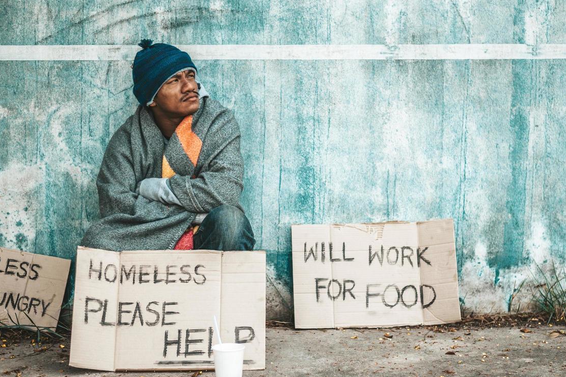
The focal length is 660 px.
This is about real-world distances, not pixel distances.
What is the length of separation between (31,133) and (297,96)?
1400 millimetres

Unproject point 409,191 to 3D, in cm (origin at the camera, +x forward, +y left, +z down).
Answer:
(347, -67, 2)

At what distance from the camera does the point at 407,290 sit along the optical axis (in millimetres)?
3351

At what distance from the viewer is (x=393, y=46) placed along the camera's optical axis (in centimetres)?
343

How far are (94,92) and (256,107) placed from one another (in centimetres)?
85

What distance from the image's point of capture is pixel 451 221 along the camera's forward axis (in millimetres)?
3390

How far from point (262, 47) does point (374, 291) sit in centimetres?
138

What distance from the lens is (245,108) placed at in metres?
3.43

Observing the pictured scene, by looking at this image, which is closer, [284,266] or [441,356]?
[441,356]

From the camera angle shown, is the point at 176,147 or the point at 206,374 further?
the point at 176,147

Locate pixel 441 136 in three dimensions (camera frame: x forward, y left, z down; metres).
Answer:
(3.46, -0.84, -0.27)

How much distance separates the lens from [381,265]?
3367mm

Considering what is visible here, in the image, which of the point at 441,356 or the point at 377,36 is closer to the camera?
the point at 441,356

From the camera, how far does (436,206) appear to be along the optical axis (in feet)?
11.4

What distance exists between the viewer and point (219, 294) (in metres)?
2.67

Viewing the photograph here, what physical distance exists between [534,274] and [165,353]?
2.00 meters

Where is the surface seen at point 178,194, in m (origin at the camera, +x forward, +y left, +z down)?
(2.97, 0.47, 0.03)

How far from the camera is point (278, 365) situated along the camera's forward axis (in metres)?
2.74

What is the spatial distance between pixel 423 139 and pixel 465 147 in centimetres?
22

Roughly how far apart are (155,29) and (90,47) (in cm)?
35

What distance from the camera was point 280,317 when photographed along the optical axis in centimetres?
347
